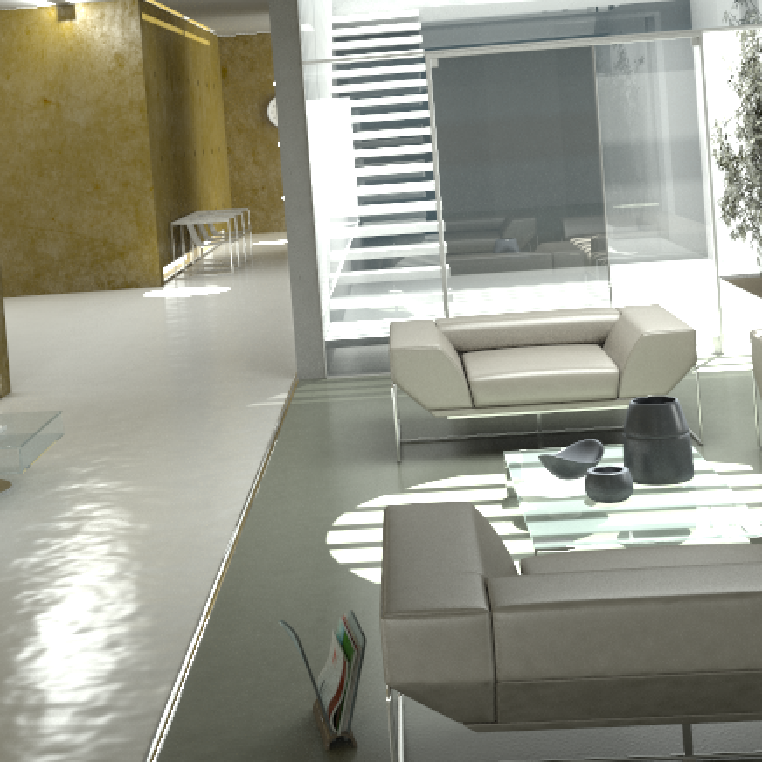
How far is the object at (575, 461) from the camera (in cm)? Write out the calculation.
Edges: (544, 467), (603, 445)
Real size: about 25.4 cm
Apparent size = sqrt((603 - 544)^2 + (467 - 445)^2) = 63 px
Focal length: about 1550 px
Depth = focal length * real size / apparent size = 1550 * 25.4 / 63 = 624.9 cm
